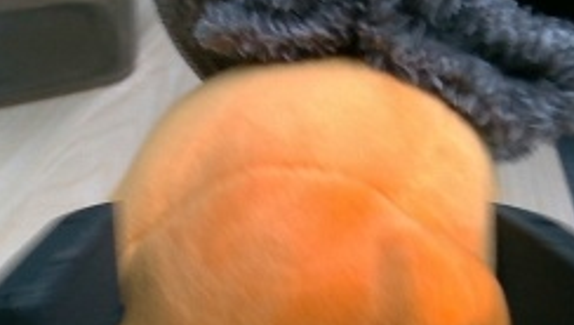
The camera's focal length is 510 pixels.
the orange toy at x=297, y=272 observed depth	7cm
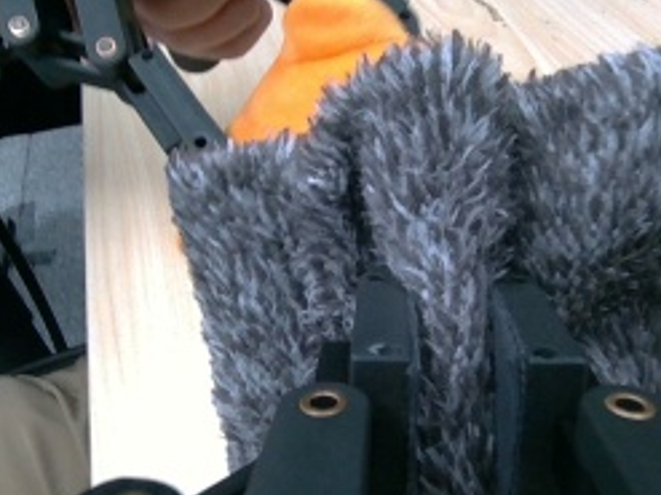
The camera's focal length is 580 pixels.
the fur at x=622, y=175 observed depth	8cm
